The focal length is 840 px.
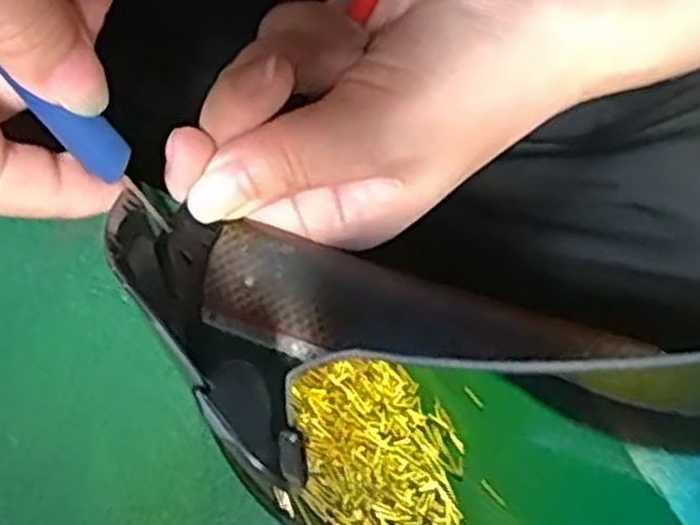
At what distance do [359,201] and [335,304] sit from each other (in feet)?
0.09

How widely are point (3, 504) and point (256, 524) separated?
6.0 cm

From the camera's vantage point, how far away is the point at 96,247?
21.7cm

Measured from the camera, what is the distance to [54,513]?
7.44 inches

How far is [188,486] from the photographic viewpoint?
197 millimetres

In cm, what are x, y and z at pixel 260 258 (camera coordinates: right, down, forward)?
(-2.4, -0.1, 22.0)

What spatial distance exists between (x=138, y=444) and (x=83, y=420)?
0.050ft

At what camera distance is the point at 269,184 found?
0.715 ft

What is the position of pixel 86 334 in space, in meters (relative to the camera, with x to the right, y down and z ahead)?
(-0.067, 0.018, 0.207)

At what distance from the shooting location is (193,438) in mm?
200

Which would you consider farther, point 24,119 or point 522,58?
point 522,58

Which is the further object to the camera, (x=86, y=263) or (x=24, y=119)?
(x=86, y=263)

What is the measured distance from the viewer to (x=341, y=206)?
0.23 metres

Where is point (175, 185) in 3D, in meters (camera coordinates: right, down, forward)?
(-0.045, -0.020, 0.214)

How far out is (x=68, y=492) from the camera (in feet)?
0.63

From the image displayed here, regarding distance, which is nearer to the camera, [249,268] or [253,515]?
[253,515]

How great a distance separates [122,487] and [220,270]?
2.36 inches

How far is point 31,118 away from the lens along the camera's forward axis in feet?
0.63

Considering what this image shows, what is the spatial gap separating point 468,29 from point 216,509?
5.18 inches

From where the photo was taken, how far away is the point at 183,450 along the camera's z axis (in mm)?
199

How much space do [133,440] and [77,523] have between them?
2.3 cm
